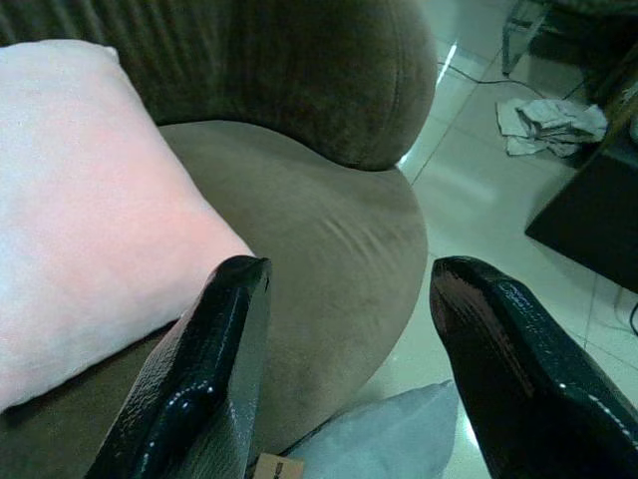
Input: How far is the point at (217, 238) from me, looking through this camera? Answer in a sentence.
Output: The point at (217, 238) lies at roughly 0.391 m from the camera.
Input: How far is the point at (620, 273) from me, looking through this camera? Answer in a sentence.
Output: The point at (620, 273) lies at roughly 0.968 m from the camera.
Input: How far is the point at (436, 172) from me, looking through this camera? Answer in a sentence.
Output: The point at (436, 172) lies at roughly 1.132 m from the camera.
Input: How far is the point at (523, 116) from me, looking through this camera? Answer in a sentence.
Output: The point at (523, 116) lies at roughly 1.286 m from the camera.
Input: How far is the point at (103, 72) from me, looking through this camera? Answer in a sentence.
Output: The point at (103, 72) lies at roughly 0.439 m from the camera.
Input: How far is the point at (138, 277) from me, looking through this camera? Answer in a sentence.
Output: The point at (138, 277) lies at roughly 0.330 m from the camera.
